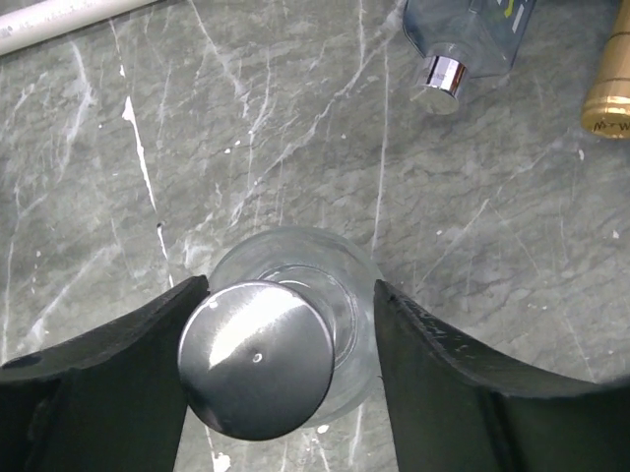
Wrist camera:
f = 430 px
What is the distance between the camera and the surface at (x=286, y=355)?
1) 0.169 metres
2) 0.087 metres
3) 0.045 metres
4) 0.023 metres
2
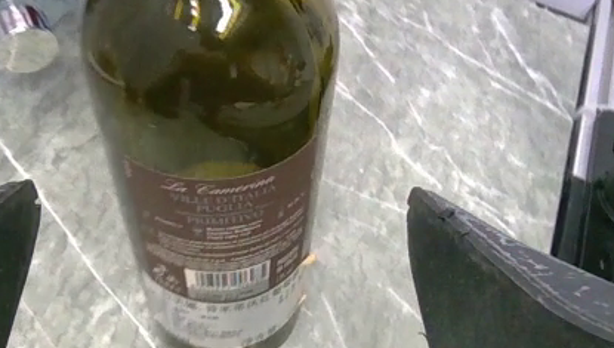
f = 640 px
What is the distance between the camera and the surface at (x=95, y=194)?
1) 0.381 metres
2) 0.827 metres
1
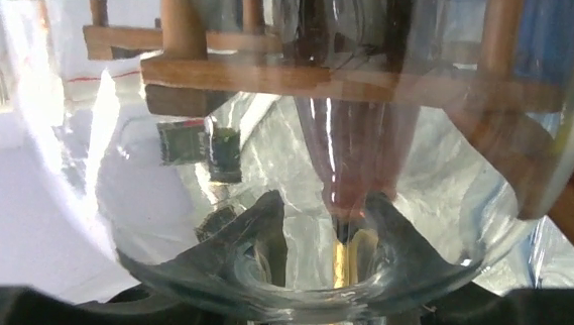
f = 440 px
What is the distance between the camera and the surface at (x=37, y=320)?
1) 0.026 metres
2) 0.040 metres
2
